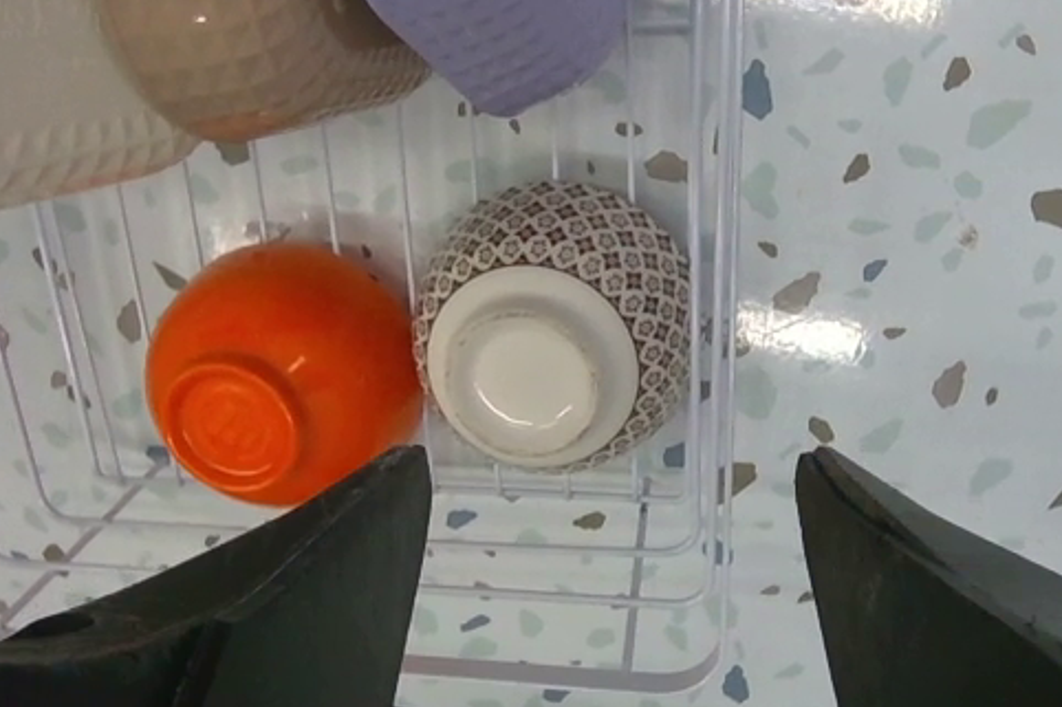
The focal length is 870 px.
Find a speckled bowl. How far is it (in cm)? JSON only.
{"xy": [538, 331], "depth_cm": 28.6}
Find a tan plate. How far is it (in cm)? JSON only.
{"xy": [243, 31], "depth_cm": 19.5}
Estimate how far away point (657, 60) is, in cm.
33.3
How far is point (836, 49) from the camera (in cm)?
32.4
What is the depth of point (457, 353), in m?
0.29
